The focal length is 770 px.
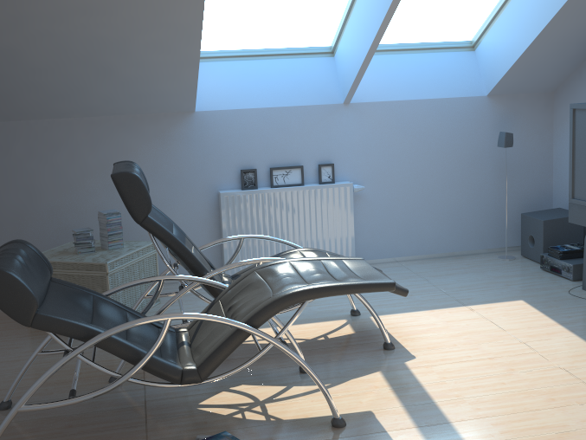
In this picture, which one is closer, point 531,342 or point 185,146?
point 531,342

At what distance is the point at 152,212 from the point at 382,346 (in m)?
1.73

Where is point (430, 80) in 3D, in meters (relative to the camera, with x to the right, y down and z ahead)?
(1.28, -1.30, 7.12)

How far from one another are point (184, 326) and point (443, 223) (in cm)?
341

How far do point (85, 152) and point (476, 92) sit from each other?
3.59 meters

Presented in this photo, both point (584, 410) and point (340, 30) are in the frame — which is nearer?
point (584, 410)

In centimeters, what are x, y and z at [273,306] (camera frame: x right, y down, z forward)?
(-10, 42, 375)

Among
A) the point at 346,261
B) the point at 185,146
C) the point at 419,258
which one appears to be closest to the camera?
the point at 346,261

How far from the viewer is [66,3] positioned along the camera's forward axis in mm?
4904

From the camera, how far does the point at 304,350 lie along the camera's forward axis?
4.99m

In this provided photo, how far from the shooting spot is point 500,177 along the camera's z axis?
732cm

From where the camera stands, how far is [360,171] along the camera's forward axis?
7018mm

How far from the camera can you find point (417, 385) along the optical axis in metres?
4.35

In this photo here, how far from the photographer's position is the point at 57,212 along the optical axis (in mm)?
6531

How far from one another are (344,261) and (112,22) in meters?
2.31

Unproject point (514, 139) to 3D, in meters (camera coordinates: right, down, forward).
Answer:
(2.10, -0.76, 7.28)

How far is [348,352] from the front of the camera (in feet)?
16.1

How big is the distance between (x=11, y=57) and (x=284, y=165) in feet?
8.17

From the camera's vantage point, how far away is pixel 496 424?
150 inches

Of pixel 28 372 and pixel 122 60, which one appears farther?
pixel 122 60

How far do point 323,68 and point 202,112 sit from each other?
3.93 ft

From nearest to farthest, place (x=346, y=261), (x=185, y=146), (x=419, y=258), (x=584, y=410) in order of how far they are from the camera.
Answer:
1. (x=584, y=410)
2. (x=346, y=261)
3. (x=185, y=146)
4. (x=419, y=258)

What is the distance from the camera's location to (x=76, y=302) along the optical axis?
13.1ft
